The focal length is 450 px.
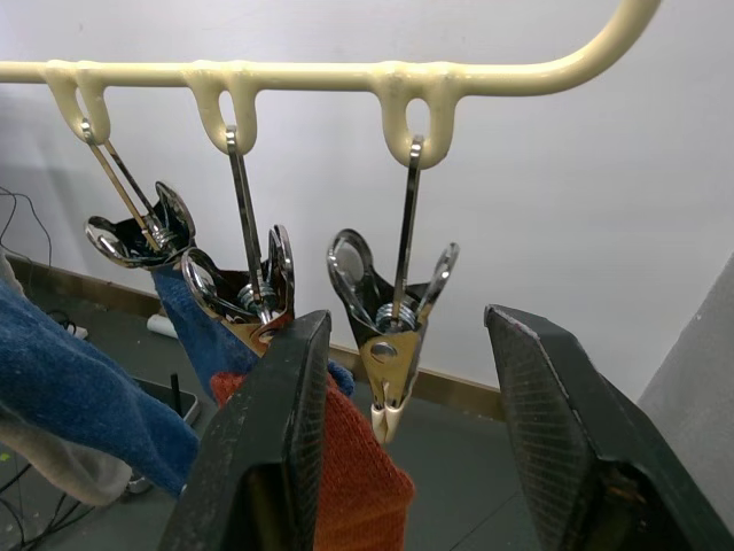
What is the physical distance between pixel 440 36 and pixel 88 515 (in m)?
1.118

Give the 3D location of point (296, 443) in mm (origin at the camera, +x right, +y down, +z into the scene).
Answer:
(-10, 25, 64)

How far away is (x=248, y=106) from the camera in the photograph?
125 millimetres

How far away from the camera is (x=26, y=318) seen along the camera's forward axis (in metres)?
0.201

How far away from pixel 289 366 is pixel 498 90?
7.8 centimetres

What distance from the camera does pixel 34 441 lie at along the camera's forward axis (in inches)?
9.31

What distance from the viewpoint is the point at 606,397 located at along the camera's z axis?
67mm

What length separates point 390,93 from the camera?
0.358 ft

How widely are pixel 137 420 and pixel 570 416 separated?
264 millimetres

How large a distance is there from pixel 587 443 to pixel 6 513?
1216 millimetres

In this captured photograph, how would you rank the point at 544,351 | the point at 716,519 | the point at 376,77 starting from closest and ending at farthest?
the point at 716,519
the point at 544,351
the point at 376,77

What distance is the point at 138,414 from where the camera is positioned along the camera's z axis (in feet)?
0.866

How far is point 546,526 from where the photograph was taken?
0.073 meters

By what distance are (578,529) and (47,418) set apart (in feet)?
0.778

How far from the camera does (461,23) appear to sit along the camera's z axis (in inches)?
26.76

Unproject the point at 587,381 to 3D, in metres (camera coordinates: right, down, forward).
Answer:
(0.034, 0.017, 0.070)

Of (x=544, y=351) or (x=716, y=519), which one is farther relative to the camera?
(x=544, y=351)

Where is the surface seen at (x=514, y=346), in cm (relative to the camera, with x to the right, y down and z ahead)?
(3.0, 1.5, 9.1)

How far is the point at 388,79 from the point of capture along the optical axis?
4.22 inches

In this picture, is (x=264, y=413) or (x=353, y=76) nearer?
(x=264, y=413)

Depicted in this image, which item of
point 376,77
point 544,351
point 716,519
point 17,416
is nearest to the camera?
point 716,519

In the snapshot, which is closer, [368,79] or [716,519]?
[716,519]
